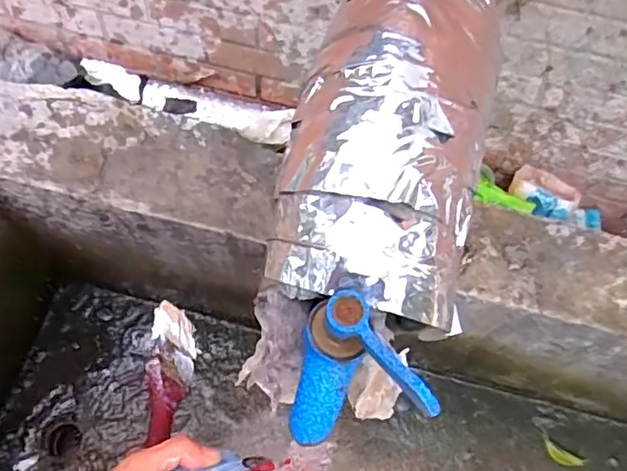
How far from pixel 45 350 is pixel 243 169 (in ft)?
1.458

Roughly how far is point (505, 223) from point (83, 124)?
0.469 metres

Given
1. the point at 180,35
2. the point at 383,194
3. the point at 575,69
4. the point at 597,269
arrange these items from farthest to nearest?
the point at 180,35, the point at 575,69, the point at 597,269, the point at 383,194

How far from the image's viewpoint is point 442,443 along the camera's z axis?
2.556ft

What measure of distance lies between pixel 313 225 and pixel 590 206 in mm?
758

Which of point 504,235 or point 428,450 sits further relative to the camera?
point 428,450

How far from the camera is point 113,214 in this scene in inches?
23.36

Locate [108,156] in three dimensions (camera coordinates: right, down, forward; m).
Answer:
(-0.218, -0.084, 0.597)

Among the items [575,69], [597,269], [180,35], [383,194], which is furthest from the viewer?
[180,35]

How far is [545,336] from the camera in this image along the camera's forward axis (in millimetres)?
603

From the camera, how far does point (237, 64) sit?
30.41 inches

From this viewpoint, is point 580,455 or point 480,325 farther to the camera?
point 580,455

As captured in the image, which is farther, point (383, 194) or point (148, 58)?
point (148, 58)

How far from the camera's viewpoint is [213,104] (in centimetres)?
81.6

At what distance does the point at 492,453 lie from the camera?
0.777 meters

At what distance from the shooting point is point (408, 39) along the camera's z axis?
0.792 ft

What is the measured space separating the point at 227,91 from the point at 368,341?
69.9 centimetres

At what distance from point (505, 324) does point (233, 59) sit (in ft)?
1.608

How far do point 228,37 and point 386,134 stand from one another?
570 mm

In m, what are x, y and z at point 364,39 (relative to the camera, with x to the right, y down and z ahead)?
(0.023, -0.087, 0.250)

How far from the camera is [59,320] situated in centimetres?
82.8

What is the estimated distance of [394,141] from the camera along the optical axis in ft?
0.762

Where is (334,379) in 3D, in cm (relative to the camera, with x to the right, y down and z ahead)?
(0.8, 5.5, 21.5)
